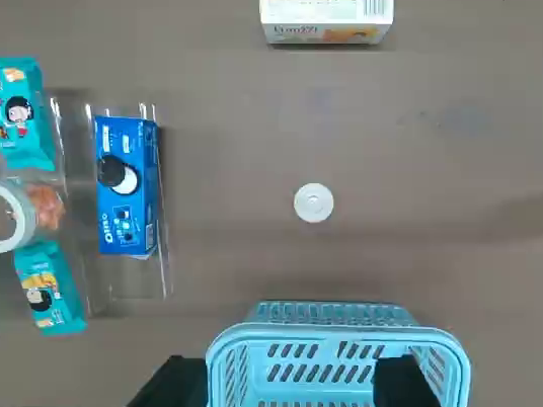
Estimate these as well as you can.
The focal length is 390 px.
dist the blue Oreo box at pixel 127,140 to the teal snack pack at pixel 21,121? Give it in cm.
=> 10.7 cm
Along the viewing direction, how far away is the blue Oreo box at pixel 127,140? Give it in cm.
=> 48.5 cm
